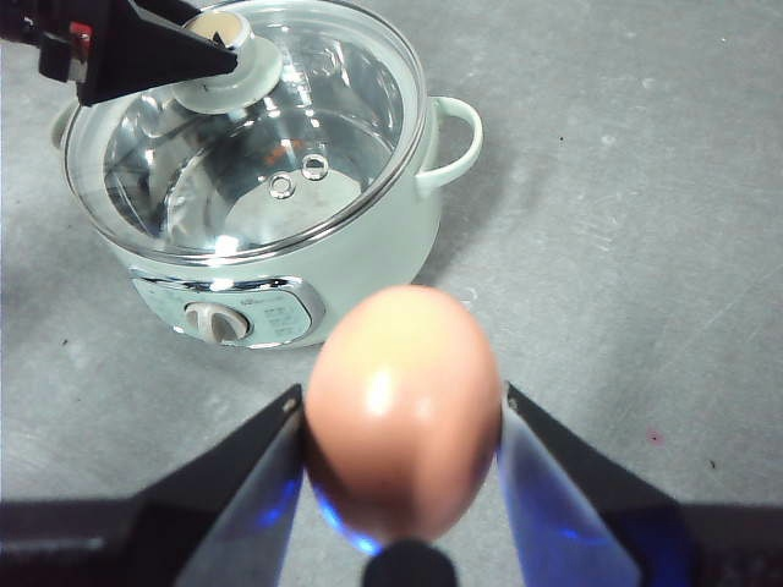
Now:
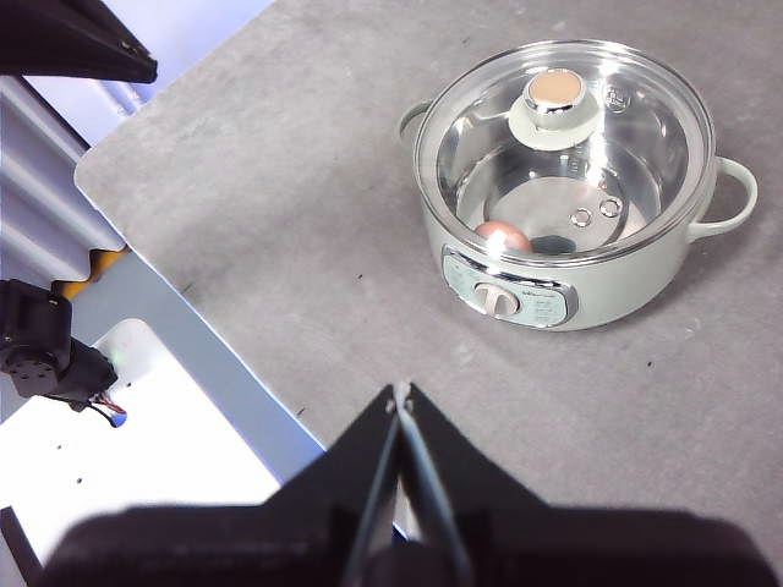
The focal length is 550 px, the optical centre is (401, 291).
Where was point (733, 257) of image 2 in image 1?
[493, 213]
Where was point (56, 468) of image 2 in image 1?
out of view
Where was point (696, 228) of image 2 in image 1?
[427, 177]
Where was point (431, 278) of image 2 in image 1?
[161, 320]
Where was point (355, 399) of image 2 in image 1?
hidden
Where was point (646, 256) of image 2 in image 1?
[378, 220]
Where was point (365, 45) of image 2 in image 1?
hidden
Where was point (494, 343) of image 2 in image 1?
[254, 379]
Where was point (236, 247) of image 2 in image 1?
out of view
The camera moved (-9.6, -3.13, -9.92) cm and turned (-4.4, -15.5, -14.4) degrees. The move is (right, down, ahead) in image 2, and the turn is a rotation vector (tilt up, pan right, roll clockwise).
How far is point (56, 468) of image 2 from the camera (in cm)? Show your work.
Same point in image 1: out of view, so can't triangulate
Estimated depth ≈ 56.5 cm
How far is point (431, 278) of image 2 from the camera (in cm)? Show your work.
Same point in image 1: (161, 320)
Lens distortion: small
With the camera's turn undone = (161, 320) rotated by (4.4, 15.5, 14.4) degrees = (327, 239)
Shift in x = 327 - 431 = -104 px
Pixels from centre = 327 - 401 = -74 px
Depth = (focal length · move right - pixels from centre · move ahead) / shift = (550 · (-9.6) - (-74) · (-9.92)) / (-104) = (-5280 - 734.08) / (-104) = -6014.08 / (-104) = 57.8 cm
